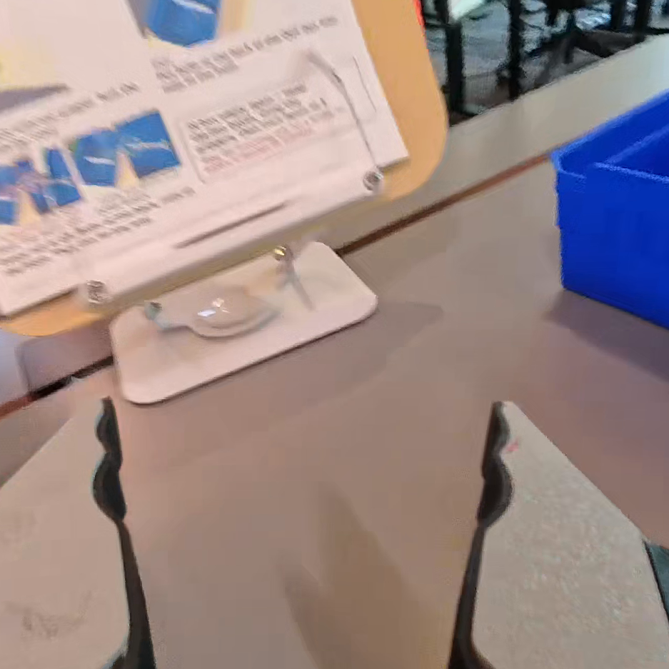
Determine whether the grey table at <473, 393> is located at a distance greater than 50 centimetres from the camera.
No.
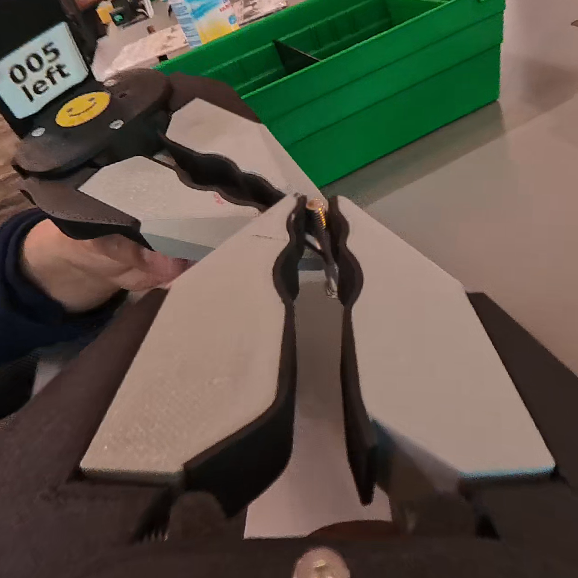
Determine whether the green divided bin at <367, 93> is located at a distance greater than 90 centimetres from the camera.
No.
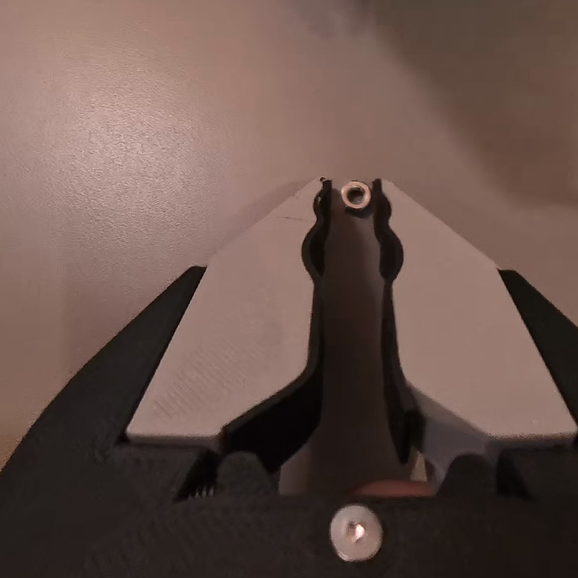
Determine whether the grey table at <111, 97> is located at a distance greater than 8 centimetres from the camera.
Yes.
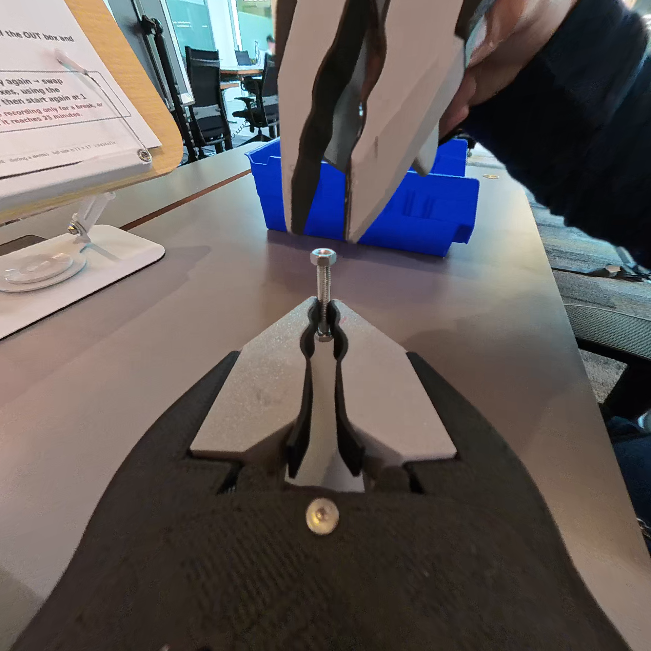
Determine whether point <600, 196> is located at a distance greater than 10 centimetres from the camera.
Yes.
